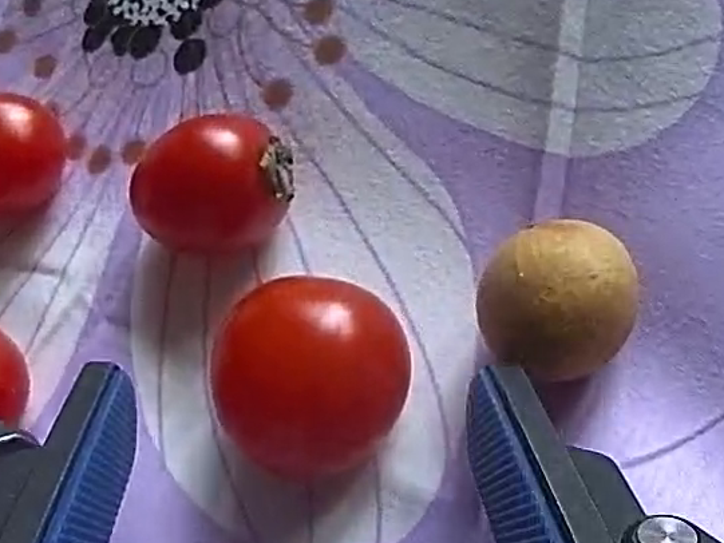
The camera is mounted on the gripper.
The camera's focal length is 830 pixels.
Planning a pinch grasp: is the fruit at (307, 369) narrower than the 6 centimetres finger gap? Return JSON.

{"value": true}

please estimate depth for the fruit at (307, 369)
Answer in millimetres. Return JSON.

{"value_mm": 116}

